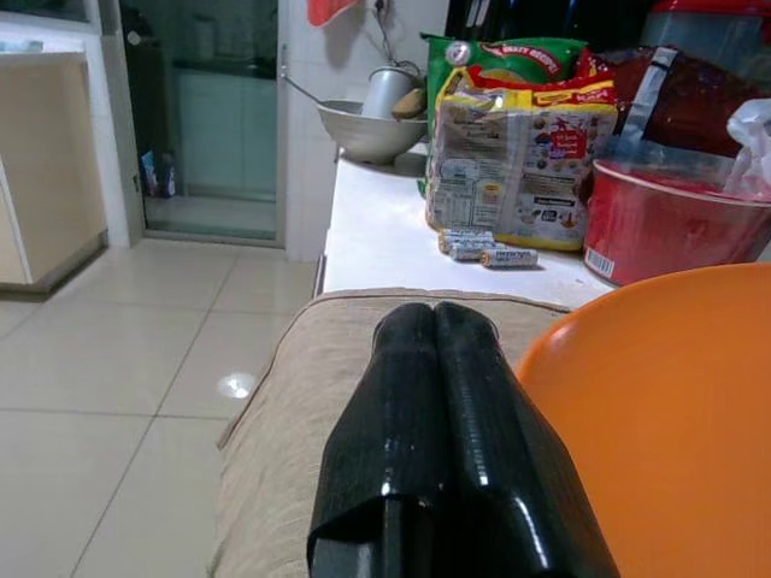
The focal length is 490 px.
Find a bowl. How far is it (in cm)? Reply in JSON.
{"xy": [370, 139], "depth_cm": 61.9}
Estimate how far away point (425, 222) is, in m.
0.468
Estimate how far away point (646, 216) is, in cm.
34.7
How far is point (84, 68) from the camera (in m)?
1.611
